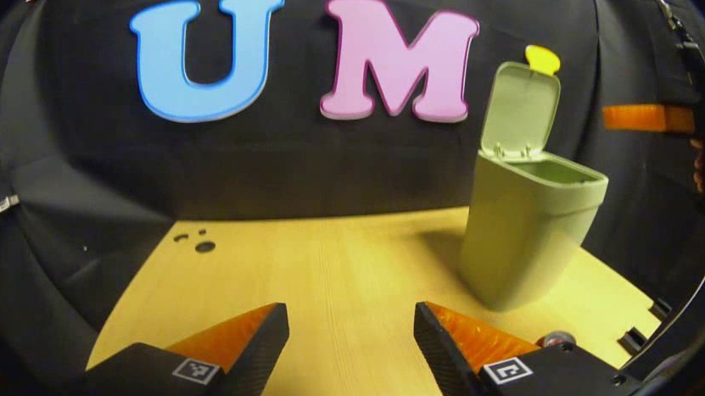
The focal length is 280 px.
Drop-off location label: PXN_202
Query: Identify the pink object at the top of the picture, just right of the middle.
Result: It is a large pink letter M.
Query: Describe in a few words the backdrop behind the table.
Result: Dark black fabric
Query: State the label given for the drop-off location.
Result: The drop-off location label is PXN_202.
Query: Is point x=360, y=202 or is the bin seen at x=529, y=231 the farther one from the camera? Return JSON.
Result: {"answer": "point x=360, y=202"}
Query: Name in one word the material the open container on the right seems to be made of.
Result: Plastic
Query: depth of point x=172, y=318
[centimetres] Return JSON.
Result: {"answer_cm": 34.8}
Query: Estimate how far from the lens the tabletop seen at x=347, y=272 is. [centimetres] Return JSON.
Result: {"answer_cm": 51.1}
